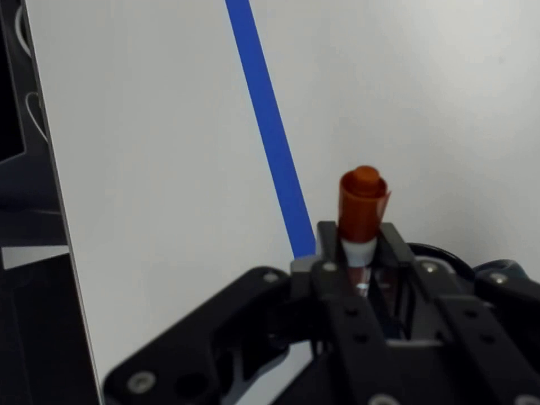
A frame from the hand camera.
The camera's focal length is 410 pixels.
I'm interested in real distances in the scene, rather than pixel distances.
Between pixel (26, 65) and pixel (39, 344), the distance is 1.03 m.
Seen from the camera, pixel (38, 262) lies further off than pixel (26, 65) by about 0.68 m.
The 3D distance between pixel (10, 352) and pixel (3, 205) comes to 0.77 m.
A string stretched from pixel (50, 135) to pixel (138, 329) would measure 0.25 m.
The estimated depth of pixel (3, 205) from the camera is 0.93 m.
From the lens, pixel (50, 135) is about 0.49 m away.
